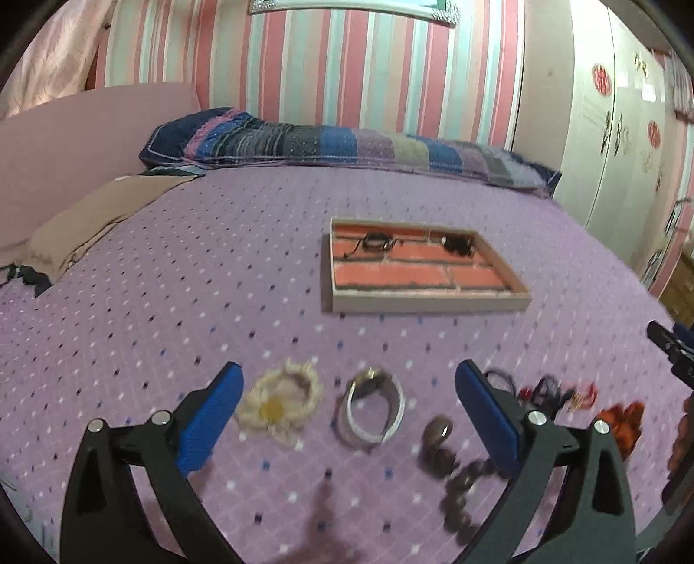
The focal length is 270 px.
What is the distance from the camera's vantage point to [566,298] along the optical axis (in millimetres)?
420

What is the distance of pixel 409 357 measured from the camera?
0.301 m

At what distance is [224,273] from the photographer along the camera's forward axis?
0.408 m

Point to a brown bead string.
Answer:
(447,447)

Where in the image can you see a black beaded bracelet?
(456, 244)

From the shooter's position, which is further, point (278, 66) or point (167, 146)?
point (278, 66)

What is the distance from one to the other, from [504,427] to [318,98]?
1.856 metres

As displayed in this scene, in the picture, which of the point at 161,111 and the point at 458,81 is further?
the point at 458,81

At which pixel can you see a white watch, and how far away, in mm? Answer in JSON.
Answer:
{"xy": [373, 408], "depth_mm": 246}

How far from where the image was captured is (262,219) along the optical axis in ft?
1.941

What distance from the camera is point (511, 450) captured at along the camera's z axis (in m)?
0.057

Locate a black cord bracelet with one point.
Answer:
(376, 241)

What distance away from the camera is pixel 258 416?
0.207 meters

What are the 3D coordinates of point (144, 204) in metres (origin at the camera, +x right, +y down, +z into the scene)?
(-0.664, -0.262, 0.663)

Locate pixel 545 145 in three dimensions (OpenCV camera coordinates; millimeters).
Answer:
(1200, -840, 1116)

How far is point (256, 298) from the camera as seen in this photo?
0.366m

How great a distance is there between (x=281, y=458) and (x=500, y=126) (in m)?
2.118

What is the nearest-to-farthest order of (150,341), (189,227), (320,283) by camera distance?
1. (150,341)
2. (320,283)
3. (189,227)

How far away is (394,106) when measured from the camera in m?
1.441

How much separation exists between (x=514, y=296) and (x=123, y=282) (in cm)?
67.4

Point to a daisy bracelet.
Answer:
[280, 401]

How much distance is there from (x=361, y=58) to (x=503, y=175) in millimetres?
1131

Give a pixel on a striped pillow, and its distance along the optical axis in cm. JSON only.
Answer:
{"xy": [347, 145], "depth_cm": 105.1}
